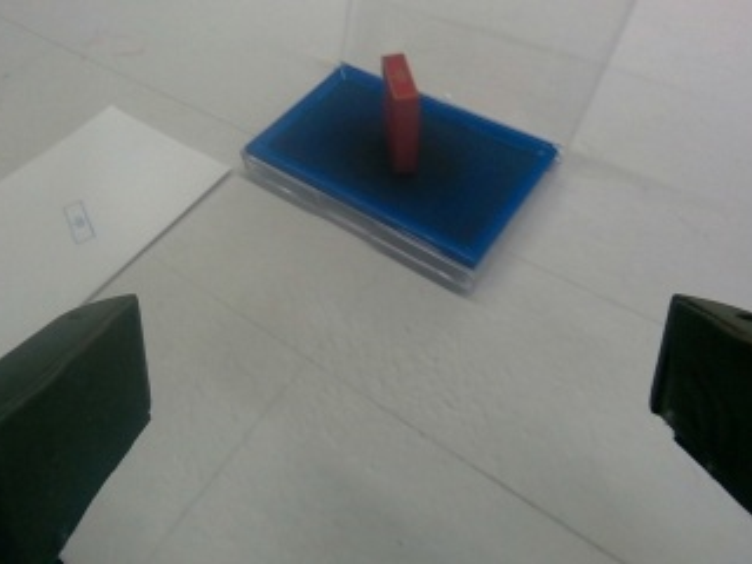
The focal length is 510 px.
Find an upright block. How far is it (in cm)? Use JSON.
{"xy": [398, 111], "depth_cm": 21.2}
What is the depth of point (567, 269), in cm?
22.4
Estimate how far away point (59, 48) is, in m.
0.36
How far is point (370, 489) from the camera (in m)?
0.18
